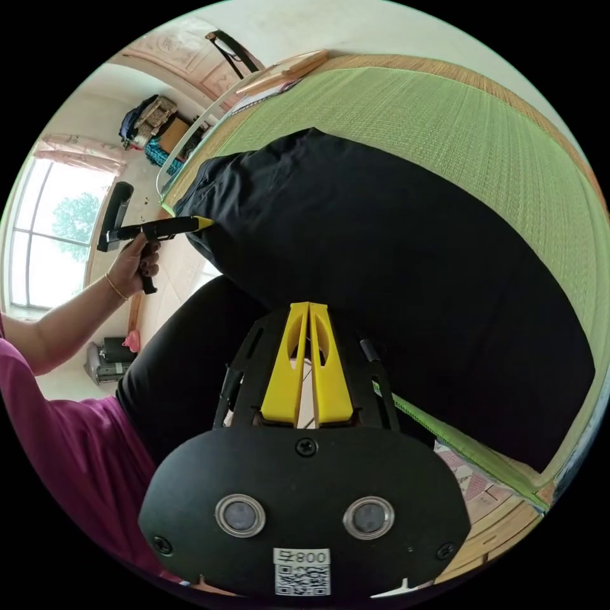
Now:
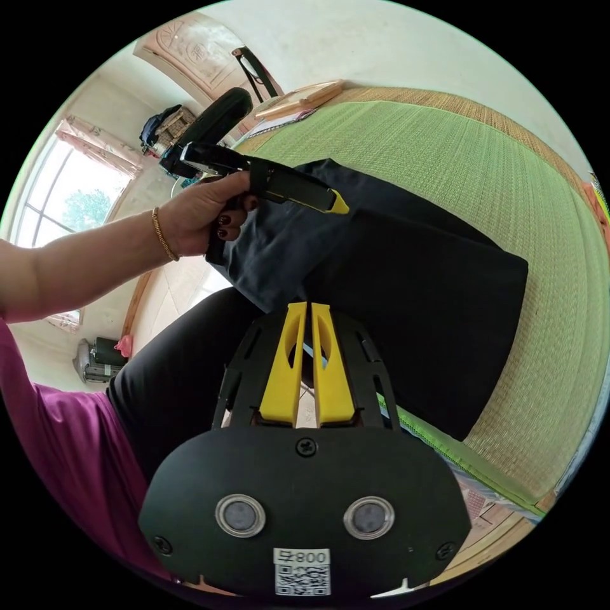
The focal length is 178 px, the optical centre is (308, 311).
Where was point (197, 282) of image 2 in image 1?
[195, 268]
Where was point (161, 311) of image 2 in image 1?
[164, 301]
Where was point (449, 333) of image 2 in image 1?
[454, 319]
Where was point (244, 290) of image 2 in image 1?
[233, 276]
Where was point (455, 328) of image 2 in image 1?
[461, 313]
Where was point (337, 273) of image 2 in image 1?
[329, 253]
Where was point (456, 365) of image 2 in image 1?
[461, 354]
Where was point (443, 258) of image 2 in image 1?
[447, 234]
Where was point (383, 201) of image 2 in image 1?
[378, 170]
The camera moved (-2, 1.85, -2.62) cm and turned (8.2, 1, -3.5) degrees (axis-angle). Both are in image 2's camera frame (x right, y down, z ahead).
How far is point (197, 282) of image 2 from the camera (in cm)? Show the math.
Match in image 1: (195, 268)
Lens distortion: too large to triangulate
Depth ≈ 208.2 cm
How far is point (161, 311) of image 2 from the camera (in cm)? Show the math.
Match in image 1: (164, 301)
Lens distortion: too large to triangulate
Depth ≈ 245.3 cm
